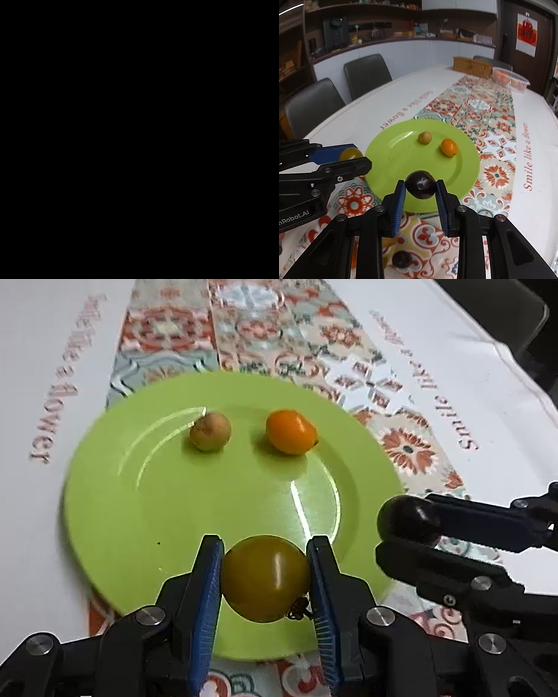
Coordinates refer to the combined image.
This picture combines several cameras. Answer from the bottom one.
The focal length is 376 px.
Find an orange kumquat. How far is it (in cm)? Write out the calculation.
Position in the image: (291, 432)
Endpoints: (270, 413), (308, 451)
Apparent span = √((308 − 270)² + (451 − 413)²) = 54 px
Physical span ≈ 3.7 cm
Distance from the camera = focal length × physical span ÷ apparent span = 376 × 3.7 ÷ 54 = 25.8 cm
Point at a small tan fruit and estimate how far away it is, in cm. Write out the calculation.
Position in the image: (210, 432)
Endpoints: (197, 451), (222, 414)
Apparent span = √((222 − 197)² + (451 − 414)²) = 45 px
Physical span ≈ 3.1 cm
Distance from the camera = focal length × physical span ÷ apparent span = 376 × 3.1 ÷ 45 = 25.9 cm
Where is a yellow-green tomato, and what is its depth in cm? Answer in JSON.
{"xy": [266, 576], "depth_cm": 10.2}
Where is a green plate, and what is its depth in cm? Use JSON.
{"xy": [148, 525], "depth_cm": 21.5}
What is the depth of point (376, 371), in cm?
38.8
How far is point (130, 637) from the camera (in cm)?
7.0
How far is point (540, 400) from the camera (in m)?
0.44
